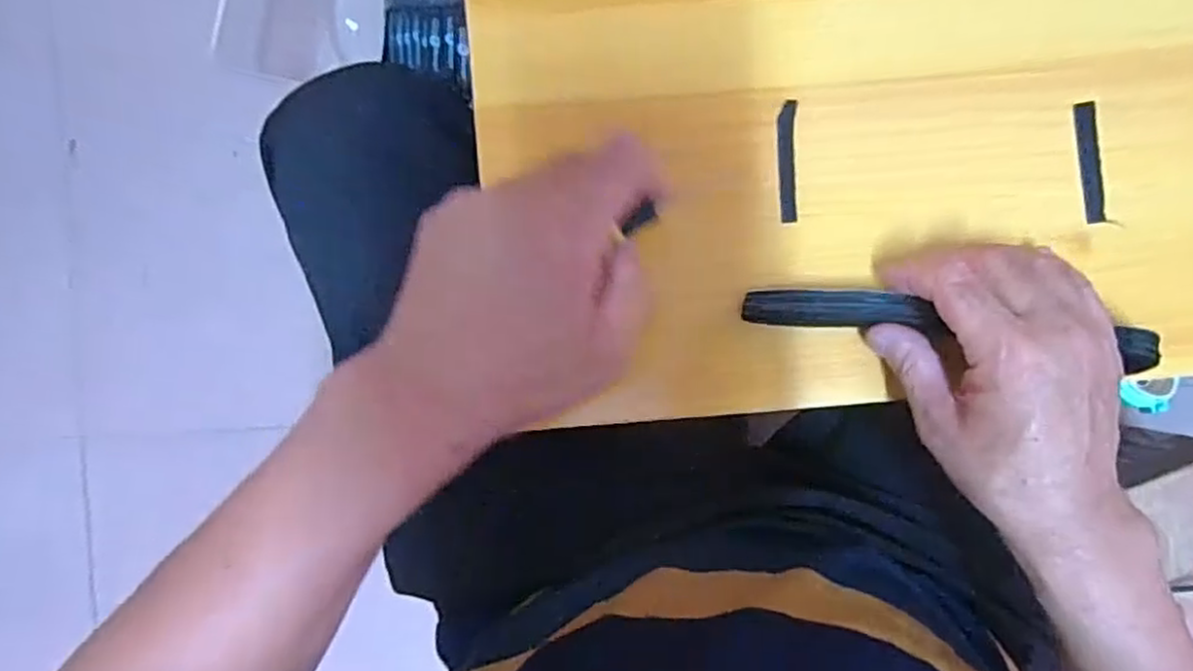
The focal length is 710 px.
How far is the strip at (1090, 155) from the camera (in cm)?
36.7
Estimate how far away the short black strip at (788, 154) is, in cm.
36.6
